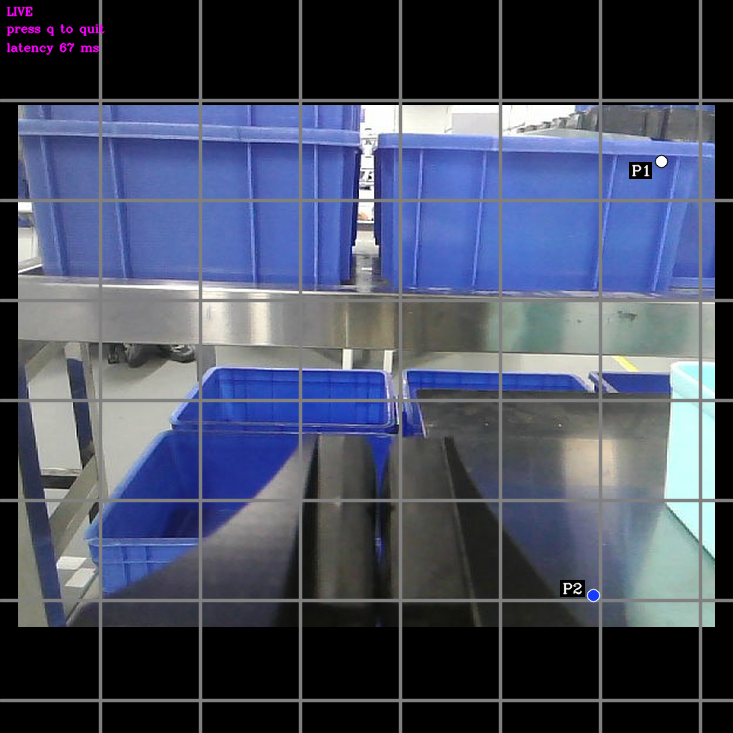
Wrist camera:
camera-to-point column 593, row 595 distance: 0.340m
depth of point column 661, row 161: 0.612m
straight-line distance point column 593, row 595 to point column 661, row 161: 0.476m
